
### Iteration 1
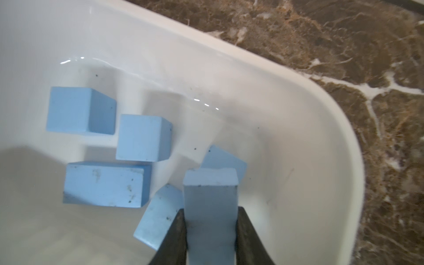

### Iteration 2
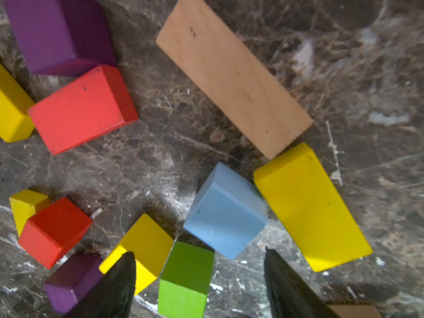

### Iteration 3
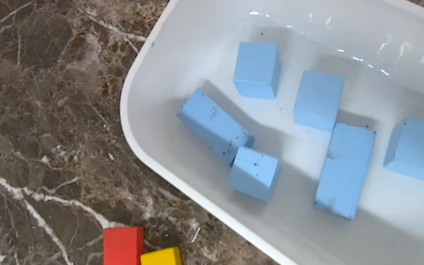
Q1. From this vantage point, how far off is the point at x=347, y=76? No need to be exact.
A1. About 28 centimeters

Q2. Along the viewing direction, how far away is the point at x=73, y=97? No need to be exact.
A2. About 35 centimeters

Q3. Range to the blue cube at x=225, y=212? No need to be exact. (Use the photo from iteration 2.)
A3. About 8 centimeters

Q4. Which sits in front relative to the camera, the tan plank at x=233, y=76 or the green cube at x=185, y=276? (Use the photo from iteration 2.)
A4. The tan plank

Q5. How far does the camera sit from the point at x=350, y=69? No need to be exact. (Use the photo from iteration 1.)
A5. About 15 centimeters

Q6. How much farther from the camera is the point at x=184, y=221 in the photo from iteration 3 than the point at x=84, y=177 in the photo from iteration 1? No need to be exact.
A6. 18 centimeters

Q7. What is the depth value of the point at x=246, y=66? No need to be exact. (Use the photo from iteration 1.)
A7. About 7 centimeters

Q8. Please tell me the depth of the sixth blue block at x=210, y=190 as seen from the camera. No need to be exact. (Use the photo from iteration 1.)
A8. About 7 centimeters

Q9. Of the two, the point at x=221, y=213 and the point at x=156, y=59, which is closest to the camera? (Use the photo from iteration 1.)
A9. The point at x=221, y=213

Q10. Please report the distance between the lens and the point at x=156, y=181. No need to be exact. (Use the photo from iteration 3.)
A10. About 31 centimeters

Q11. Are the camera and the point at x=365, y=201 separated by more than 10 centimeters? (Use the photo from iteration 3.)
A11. Yes

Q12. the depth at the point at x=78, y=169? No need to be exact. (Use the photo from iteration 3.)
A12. About 33 centimeters

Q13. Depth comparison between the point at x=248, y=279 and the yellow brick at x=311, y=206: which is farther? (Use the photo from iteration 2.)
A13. The point at x=248, y=279

